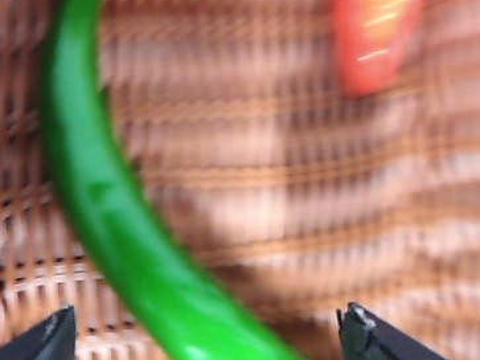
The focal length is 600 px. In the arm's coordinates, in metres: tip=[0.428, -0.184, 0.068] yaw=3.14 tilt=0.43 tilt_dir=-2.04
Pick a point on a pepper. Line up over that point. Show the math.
Pepper: pixel (160, 283)
Going straight down, the gripper lands at: (196, 311)
Offset right in the picture ≈ -0.009 m
Offset up in the picture ≈ 0.007 m
Picture right, in the arm's axes = (cos(yaw), sin(yaw)) = (cos(3.14), sin(3.14)) = (-1.000, 0.002)
Picture up, in the arm's axes = (-sin(yaw), cos(yaw)) = (-0.002, -1.000)
Move = offset right * picture right + offset up * picture up = -0.009 * (-1.000, 0.002) + 0.007 * (-0.002, -1.000) = (0.009, -0.007) m
New position = tip + move = (0.428, -0.184) + (0.009, -0.007) = (0.437, -0.191) m
Distance to move = sqrt(0.009^2 + (-0.007)^2) = 0.011 m
Lined up already (within 0.02 m)? 0.011 < 0.02, so yes
